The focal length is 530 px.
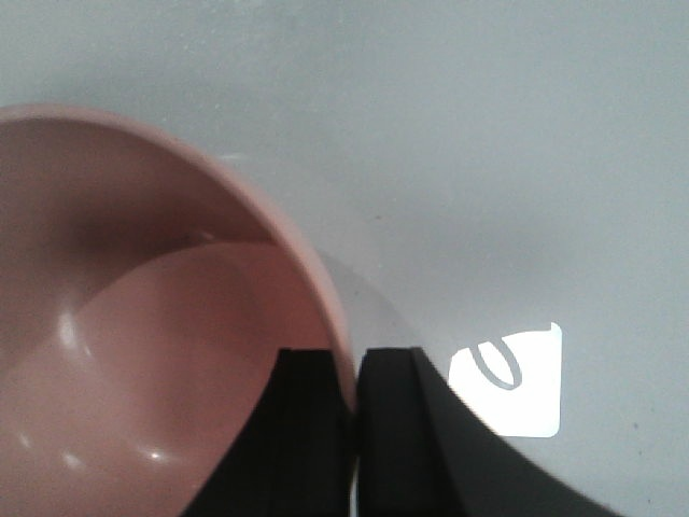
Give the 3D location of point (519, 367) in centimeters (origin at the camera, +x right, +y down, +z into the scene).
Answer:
(5.9, 4.1, 17.8)

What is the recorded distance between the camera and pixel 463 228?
6.92 inches

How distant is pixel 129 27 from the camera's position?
178mm

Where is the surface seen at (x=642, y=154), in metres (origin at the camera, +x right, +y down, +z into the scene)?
(0.095, -0.029, 0.170)

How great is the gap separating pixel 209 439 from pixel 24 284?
7.2 cm

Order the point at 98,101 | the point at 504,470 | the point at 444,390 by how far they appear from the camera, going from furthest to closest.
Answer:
the point at 98,101 → the point at 444,390 → the point at 504,470

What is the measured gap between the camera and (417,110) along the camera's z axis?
0.568 ft

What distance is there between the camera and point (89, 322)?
169 millimetres

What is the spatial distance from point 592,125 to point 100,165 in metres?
0.15

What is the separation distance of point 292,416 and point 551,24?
14.8cm

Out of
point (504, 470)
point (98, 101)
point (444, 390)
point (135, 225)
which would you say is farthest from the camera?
point (98, 101)

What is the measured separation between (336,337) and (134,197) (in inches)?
2.82

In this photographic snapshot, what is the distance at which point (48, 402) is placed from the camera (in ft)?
0.53

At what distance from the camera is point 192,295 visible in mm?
167

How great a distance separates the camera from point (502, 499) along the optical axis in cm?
6.6

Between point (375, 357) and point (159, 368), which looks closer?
point (375, 357)

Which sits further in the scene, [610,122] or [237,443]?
[610,122]

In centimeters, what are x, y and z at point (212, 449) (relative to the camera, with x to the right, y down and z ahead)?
(-4.0, 6.4, 16.7)

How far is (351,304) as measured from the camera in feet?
0.59

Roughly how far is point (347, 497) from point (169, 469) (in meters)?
0.11

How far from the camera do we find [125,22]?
17.8 centimetres

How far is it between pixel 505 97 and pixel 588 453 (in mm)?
121
